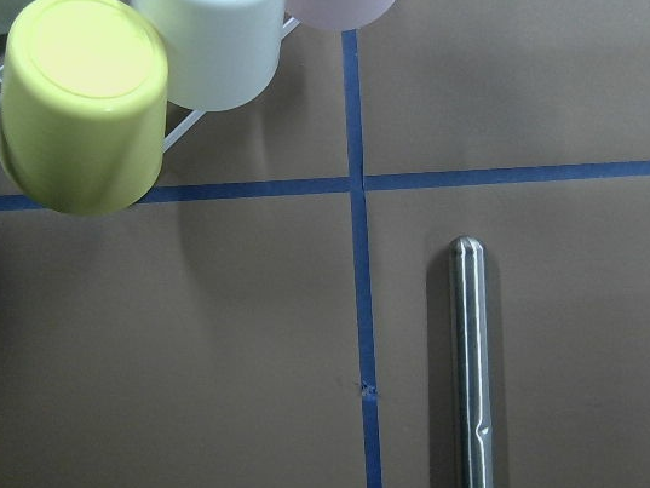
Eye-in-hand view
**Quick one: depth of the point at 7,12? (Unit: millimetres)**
286

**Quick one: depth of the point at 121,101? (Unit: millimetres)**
213

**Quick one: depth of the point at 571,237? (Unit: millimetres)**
363

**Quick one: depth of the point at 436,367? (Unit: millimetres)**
364

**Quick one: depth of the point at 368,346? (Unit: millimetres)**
364

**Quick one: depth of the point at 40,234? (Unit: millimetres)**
363

